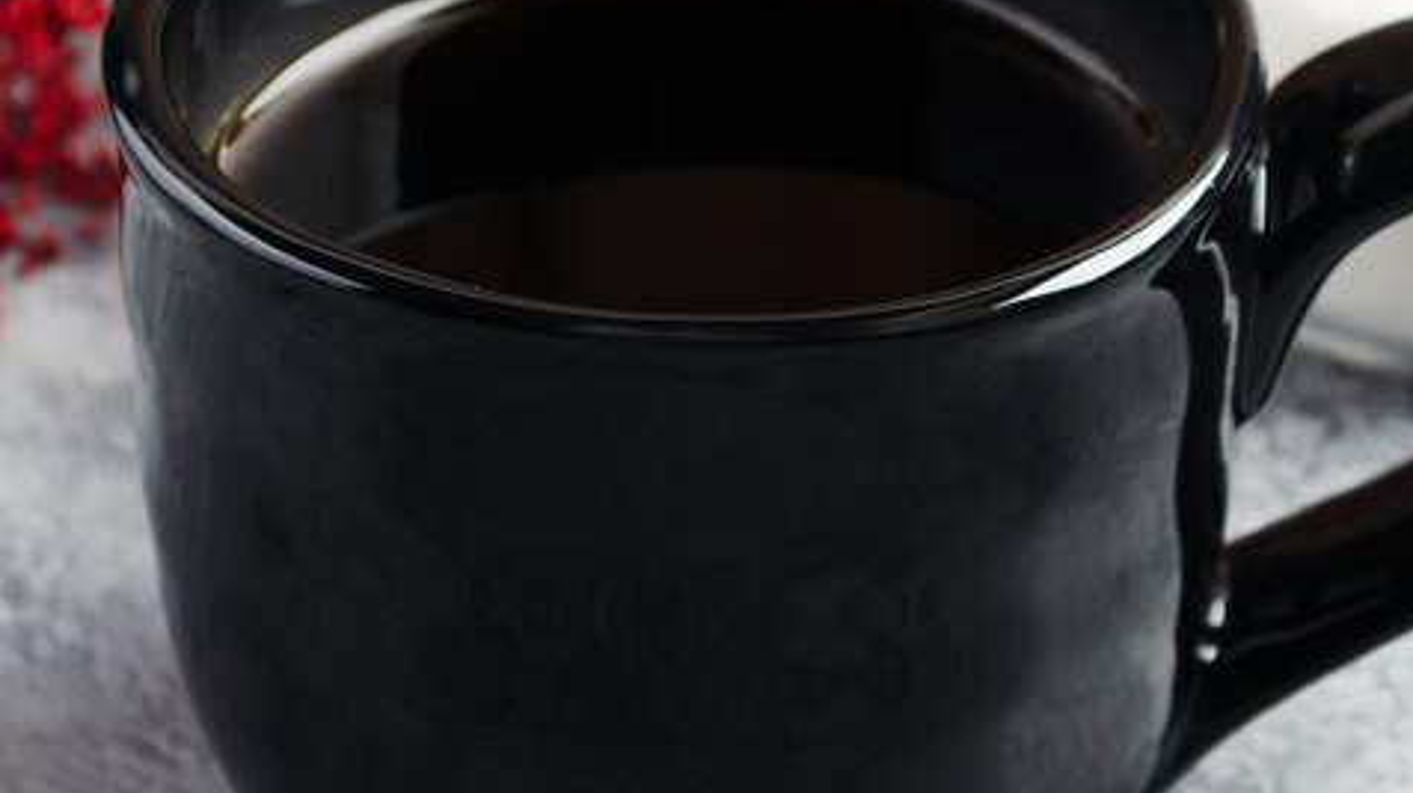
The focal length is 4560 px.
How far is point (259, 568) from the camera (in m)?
0.35
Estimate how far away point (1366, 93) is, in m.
0.35
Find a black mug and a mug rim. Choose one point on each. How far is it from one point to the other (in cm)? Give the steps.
Black mug: at (841, 485), depth ≈ 33.2 cm
Mug rim: at (440, 295), depth ≈ 32.5 cm
Difference in the image plane ≈ 3.2 cm
Depth difference = 33.2 - 32.5 = 0.7 cm
Total distance = √(difference in the image plane² + depth difference²) = √(3.2² + 0.7²) = 3.3 cm
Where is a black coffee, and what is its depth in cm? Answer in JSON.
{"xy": [696, 138], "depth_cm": 39.8}
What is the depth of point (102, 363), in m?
0.47
